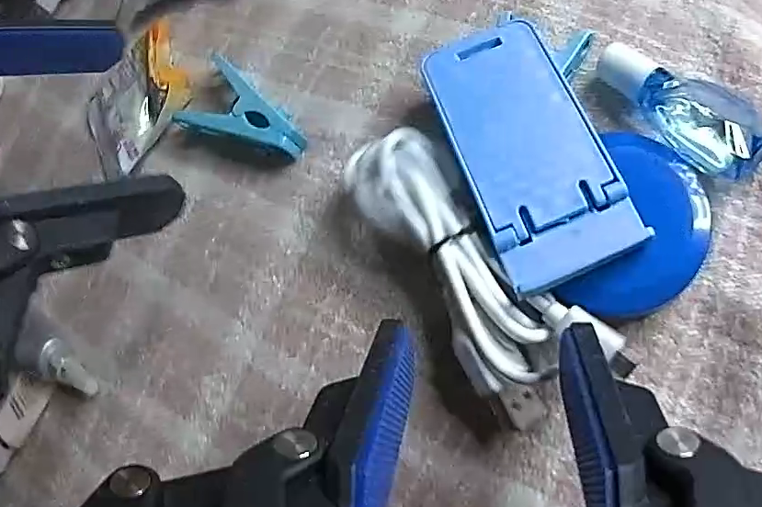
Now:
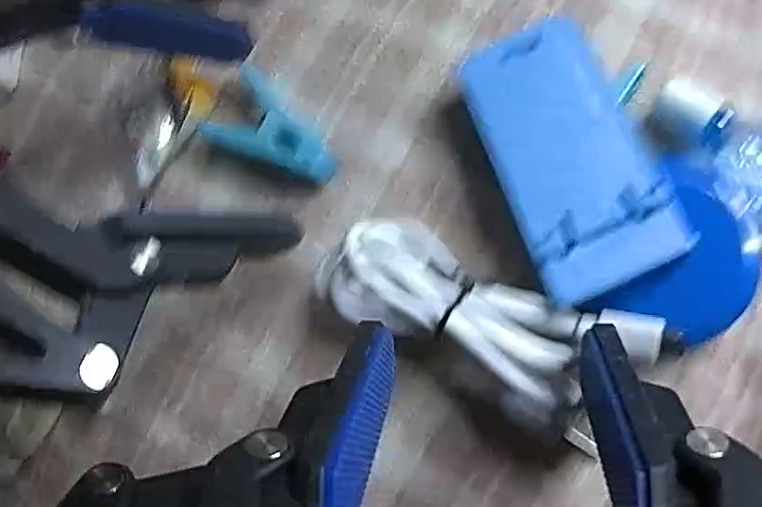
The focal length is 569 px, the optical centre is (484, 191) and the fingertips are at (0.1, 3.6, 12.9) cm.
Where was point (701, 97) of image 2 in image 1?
[644, 57]
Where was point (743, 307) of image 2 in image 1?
[699, 264]
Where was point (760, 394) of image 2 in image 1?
[722, 336]
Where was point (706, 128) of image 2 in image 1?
[647, 84]
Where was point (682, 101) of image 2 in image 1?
[625, 61]
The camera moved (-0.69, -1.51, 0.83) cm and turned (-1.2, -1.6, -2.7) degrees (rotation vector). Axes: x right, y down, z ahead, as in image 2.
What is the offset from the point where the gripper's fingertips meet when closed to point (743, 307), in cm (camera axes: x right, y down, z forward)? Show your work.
In image 1: (699, 264)
Lens distortion: too large to triangulate
Estimated depth ≈ 12.7 cm
Right of the camera ≈ 6.3 cm
Down from the camera ≈ 2.8 cm
Offset = (right, down, depth) - fingertips = (6.3, 2.8, 12.7) - (0.1, 3.6, 12.9) = (6.2, -0.8, -0.2) cm
Would the fingertips close on that exact spot? no
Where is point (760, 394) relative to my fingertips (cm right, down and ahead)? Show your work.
In image 1: (722, 336)
Lens distortion: too large to triangulate
Estimated depth ≈ 13.2 cm
Right of the camera ≈ 7.4 cm
Down from the camera ≈ 5.4 cm
Offset = (right, down, depth) - fingertips = (7.4, 5.4, 13.2) - (0.1, 3.6, 12.9) = (7.3, 1.8, 0.3) cm
Would the fingertips close on that exact spot? no
